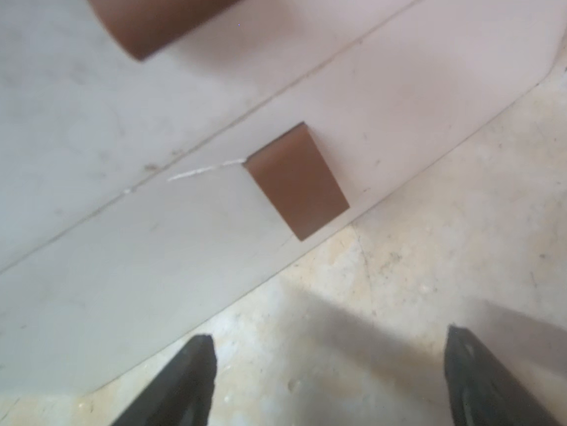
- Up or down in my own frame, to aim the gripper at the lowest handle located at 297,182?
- up
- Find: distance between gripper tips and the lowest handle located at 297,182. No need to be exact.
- 5 cm
